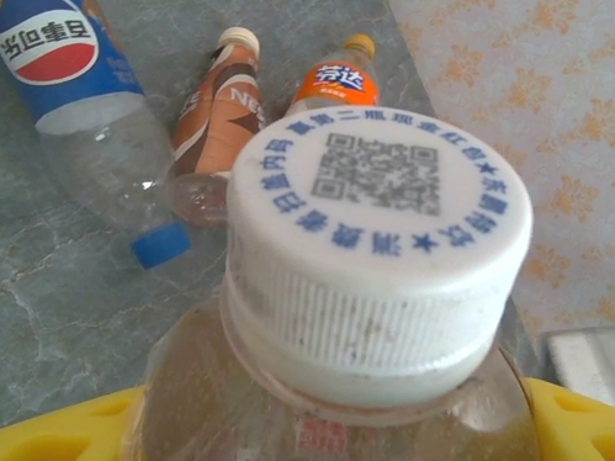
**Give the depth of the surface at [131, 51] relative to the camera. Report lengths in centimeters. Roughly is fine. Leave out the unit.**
34

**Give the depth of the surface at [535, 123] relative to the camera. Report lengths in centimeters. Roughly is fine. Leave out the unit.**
58

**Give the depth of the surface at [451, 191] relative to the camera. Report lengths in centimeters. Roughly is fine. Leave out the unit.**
7

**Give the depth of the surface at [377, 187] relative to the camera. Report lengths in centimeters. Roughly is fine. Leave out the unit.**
7

